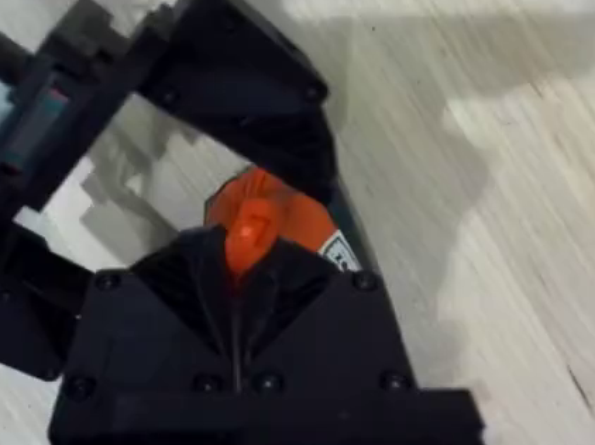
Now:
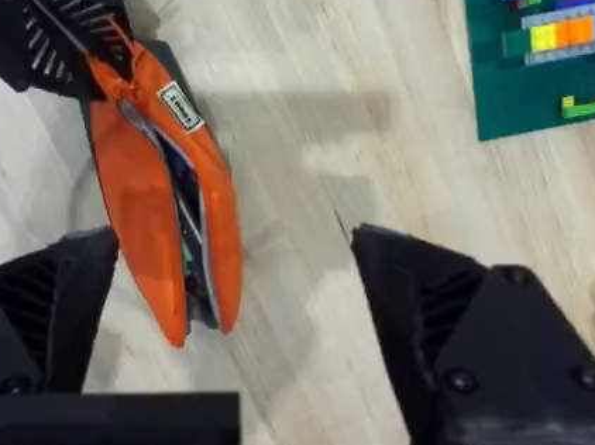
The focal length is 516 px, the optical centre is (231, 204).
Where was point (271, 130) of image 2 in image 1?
[463, 263]
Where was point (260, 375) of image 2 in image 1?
out of view
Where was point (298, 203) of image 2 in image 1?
[508, 357]
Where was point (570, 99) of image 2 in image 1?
out of view
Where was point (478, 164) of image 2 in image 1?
out of view
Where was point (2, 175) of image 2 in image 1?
hidden
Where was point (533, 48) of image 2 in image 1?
out of view
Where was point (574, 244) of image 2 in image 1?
out of view
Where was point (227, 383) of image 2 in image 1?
out of view
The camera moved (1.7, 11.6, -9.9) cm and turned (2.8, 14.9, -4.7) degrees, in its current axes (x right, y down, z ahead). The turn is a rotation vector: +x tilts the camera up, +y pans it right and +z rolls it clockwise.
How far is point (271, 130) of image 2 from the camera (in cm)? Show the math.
In image 1: (463, 263)
Lens distortion: small
With the camera's turn undone = (463, 263) rotated by (-2.8, -14.9, 4.7) degrees = (311, 296)
Parallax in y = 296 - 130 = 166 px
Pixels from centre = 296 - 204 = 92 px
Depth = (focal length * move down - pixels from centre * move ahead) / parallax = (516 * 11.6 - 92 * (-9.9)) / 166 = (5985.6 - (-910.8)) / 166 = 6896.4 / 166 = 41.5 cm
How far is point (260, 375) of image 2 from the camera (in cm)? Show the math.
In image 1: out of view, so can't triangulate
Depth by eye: about 45.4 cm
